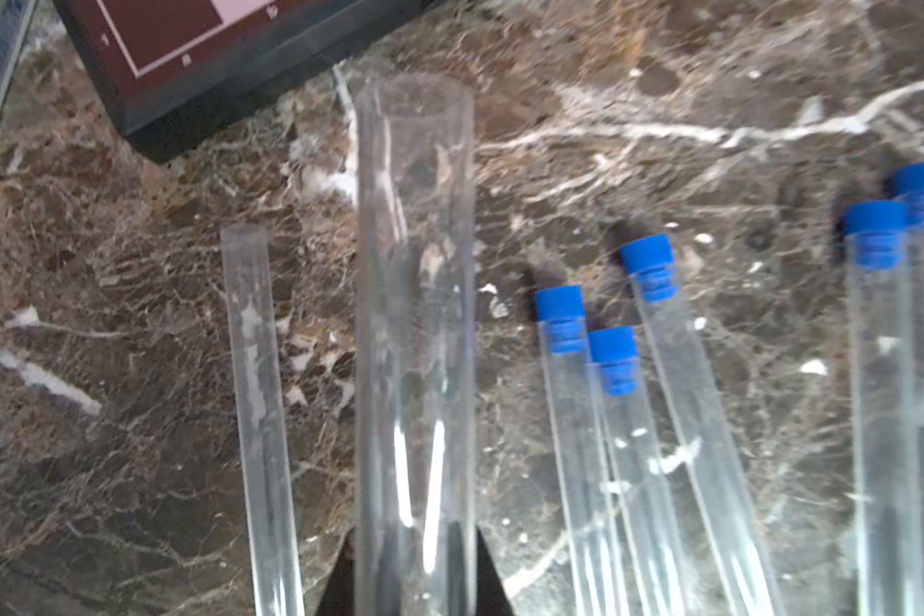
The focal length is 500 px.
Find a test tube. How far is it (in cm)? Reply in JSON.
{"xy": [680, 356], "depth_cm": 17.1}
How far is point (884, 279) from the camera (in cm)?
17.5
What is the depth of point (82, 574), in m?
0.159
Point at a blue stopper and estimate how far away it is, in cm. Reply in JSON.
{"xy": [645, 255], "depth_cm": 16.7}
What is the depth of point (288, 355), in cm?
17.2
